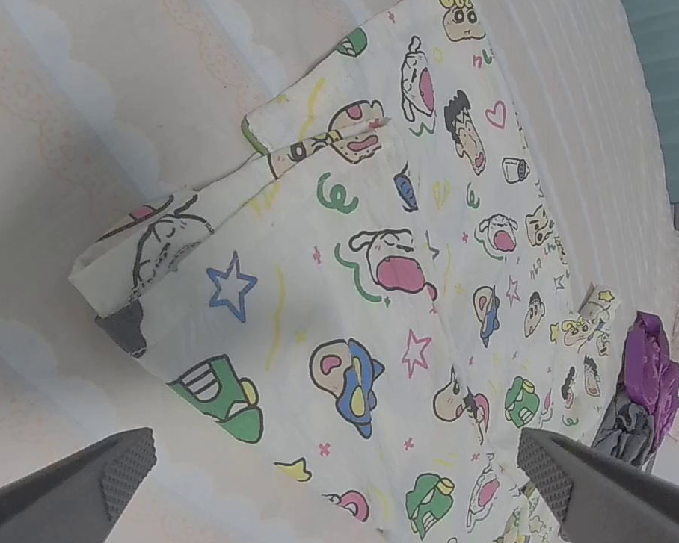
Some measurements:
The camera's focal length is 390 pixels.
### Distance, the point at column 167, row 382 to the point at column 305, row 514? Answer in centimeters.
~11.4 cm

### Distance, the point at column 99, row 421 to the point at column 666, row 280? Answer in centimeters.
~146.6 cm

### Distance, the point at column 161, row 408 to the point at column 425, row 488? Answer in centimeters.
~17.9 cm

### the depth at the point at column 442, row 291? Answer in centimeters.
~24.6 cm

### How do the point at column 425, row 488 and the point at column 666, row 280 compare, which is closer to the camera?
the point at column 425, row 488

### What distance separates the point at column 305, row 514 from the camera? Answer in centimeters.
~18.6 cm

